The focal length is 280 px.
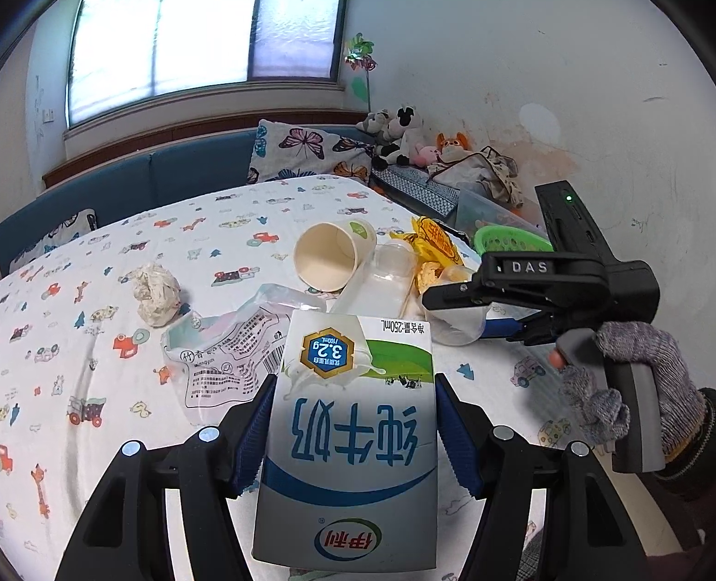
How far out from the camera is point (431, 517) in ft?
0.230

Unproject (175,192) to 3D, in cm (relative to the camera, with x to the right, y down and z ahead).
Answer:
(-79.4, -44.4, 100.3)

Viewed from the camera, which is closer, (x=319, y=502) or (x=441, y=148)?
(x=319, y=502)

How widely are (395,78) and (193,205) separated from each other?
1490 millimetres

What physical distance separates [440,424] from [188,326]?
0.193 metres

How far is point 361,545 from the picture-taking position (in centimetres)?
6.2

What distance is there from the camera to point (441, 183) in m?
1.120

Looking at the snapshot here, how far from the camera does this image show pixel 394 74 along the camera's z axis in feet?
4.324

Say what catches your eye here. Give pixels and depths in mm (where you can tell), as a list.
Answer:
- milk carton (350, 436): 89 mm
- patterned tablecloth (101, 279)

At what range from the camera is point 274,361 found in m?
0.165

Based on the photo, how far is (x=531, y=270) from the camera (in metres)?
0.141

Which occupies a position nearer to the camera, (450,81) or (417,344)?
(417,344)

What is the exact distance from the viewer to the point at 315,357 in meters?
0.109

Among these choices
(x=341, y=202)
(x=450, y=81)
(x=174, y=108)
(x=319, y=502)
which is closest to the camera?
(x=319, y=502)

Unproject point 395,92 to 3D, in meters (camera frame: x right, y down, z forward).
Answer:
(0.223, -1.168, 1.365)

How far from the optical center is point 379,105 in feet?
4.888

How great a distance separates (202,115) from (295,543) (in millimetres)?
2058

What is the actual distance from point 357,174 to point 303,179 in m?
0.762
